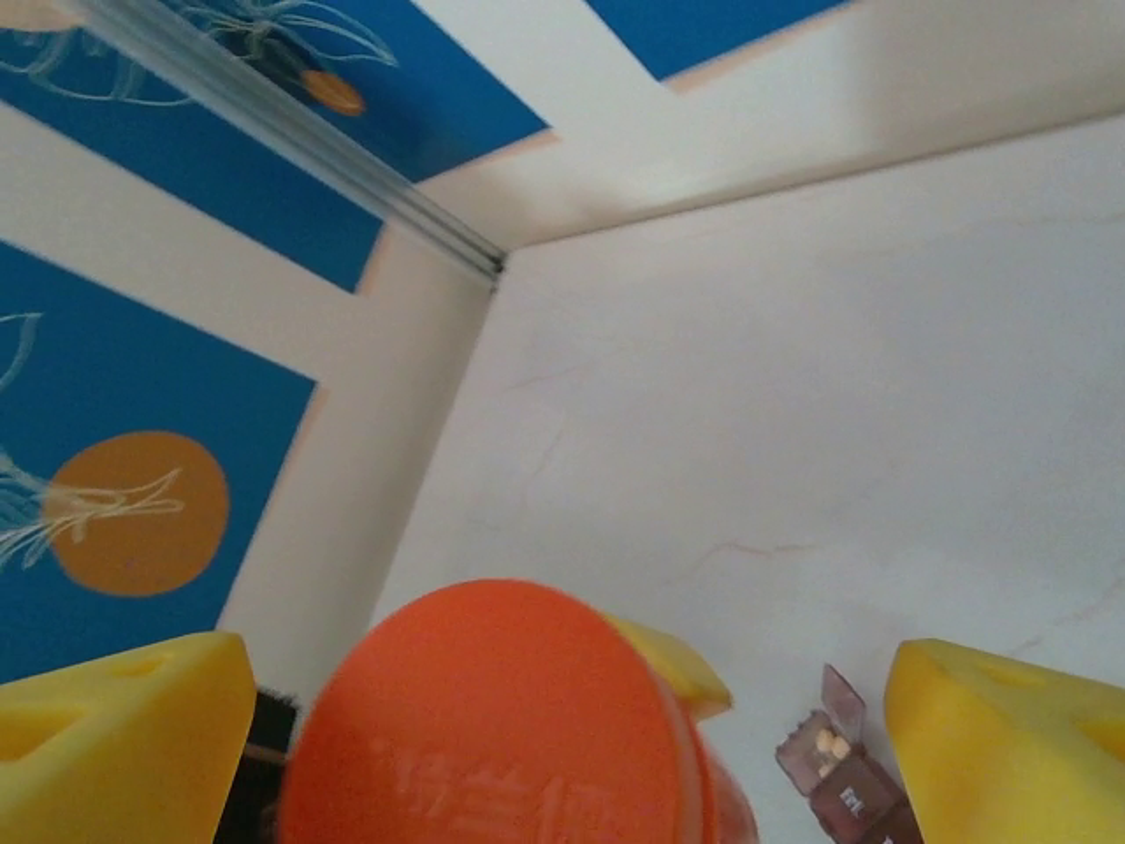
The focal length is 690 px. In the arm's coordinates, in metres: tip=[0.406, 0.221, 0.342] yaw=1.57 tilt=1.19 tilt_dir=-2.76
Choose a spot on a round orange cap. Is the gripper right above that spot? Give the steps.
Round orange cap: pixel (486, 720)
Spot straight below the gripper: (568, 668)
Offset right in the image ≈ 0.002 m
Offset up in the image ≈ -0.009 m
Image right, in the arm's axes = (cos(yaw), sin(yaw)) = (cos(1.57), sin(1.57)) = (0.001, 1.000)
Image up, in the arm's axes = (-sin(yaw), cos(yaw)) = (-1.000, 0.001)
Move = offset right × image right + offset up × image up = 0.002 × (0.001, 1.000) + (-0.009) × (-1.000, 0.001) = (0.009, 0.002) m
Target = tip + move = (0.406, 0.221) + (0.009, 0.002) = (0.415, 0.223) m
Length of the move = √(0.009² + 0.002²) = 0.009 m
Lined up (within 0.02 m)? 0.009 < 0.02, so yes
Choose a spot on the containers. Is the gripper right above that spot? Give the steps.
Containers: pixel (844, 774)
Spot straight below the gripper: (568, 668)
Offset right in the image ≈ -0.096 m (measured in the arm's xy plane; from this camera angle, the point appears right of the landing spot)
Offset up in the image ≈ 0.015 m (measured in the arm's xy plane; from this camera angle, the point appears below the landing spot)
Image right, in the arm's axes = (cos(yaw), sin(yaw)) = (cos(1.57), sin(1.57)) = (0.001, 1.000)
Image up, in the arm's axes = (-sin(yaw), cos(yaw)) = (-1.000, 0.001)
Move = offset right × image right + offset up × image up = -0.096 × (0.001, 1.000) + 0.015 × (-1.000, 0.001) = (-0.015, -0.096) m
Target = tip + move = (0.406, 0.221) + (-0.015, -0.096) = (0.391, 0.125) m
Length of the move = √((-0.015)² + (-0.096)²) = 0.097 m
Lined up (within 0.02 m)? 0.097 ≥ 0.02, so no
